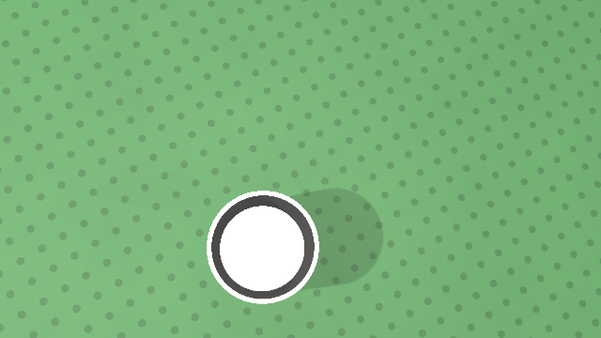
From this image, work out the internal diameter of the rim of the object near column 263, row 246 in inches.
1.8 inches
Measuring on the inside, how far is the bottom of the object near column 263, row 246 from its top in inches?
1.5 inches
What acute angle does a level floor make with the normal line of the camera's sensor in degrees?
80 degrees
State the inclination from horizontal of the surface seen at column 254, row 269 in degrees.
0 degrees
